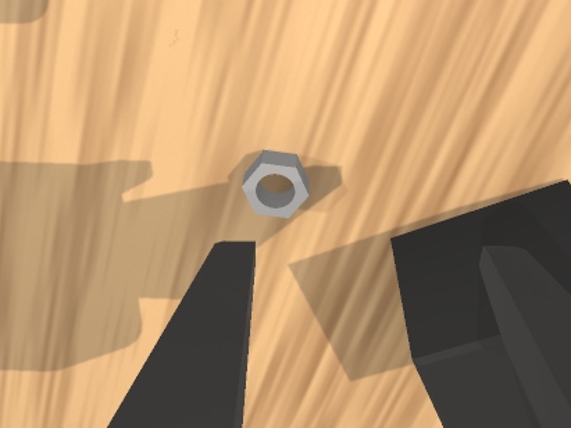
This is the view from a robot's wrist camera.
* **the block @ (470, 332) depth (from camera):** 115 millimeters.
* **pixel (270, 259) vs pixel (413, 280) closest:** Pixel (413, 280).
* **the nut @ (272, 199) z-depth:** 143 millimeters.
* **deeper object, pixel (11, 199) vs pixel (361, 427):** Pixel (361, 427).
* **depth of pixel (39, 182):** 147 millimeters.
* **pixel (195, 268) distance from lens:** 158 millimeters.
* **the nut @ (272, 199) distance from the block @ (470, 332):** 52 millimeters.
